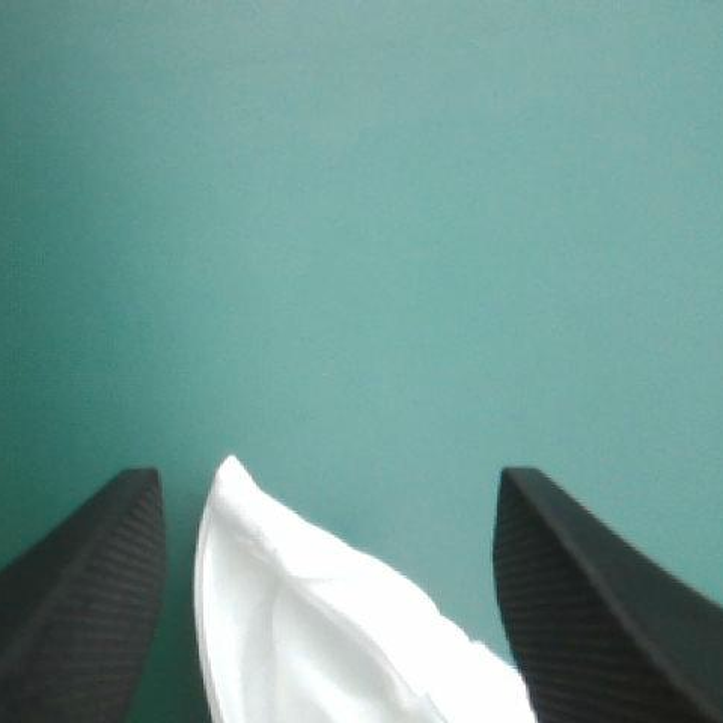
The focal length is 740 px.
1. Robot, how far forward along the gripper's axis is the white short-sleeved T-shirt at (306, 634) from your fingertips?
0.04 meters.
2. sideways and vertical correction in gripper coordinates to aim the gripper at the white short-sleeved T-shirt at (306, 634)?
Left 0.01 meters; down 0.06 meters.
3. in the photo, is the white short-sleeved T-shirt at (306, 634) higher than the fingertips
No.
